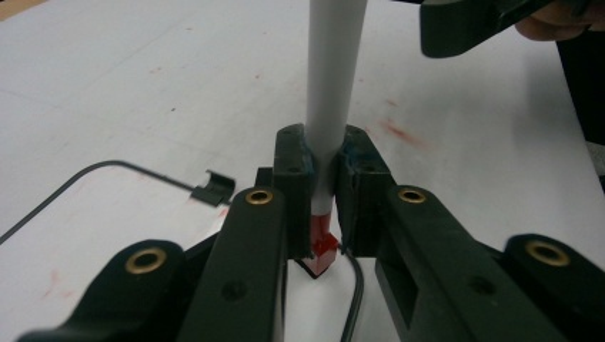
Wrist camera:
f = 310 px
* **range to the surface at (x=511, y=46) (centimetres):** 29.2
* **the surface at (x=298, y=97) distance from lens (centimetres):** 22.6
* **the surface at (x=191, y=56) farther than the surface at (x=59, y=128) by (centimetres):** 6.3
